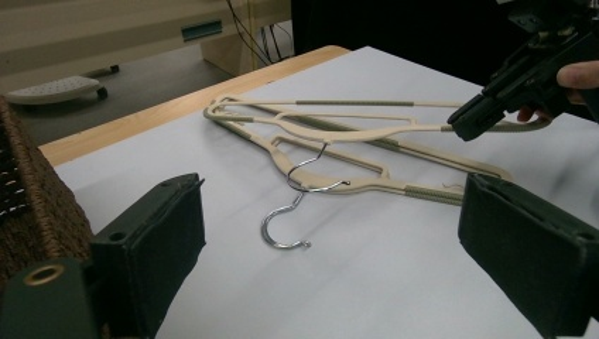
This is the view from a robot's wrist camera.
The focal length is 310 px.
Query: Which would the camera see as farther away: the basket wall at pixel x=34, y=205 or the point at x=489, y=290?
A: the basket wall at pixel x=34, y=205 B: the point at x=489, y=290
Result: B
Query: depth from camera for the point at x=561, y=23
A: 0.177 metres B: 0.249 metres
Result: B
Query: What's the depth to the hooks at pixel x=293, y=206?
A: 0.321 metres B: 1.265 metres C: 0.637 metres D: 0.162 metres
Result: A
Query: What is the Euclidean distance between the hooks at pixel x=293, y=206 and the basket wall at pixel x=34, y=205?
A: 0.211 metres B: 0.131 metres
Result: A
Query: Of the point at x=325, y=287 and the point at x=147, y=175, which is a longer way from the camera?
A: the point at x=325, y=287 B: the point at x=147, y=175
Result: B
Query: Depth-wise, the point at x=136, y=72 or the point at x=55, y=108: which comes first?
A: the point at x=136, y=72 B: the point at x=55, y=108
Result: B
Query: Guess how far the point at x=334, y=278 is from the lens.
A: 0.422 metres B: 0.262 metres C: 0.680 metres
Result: B
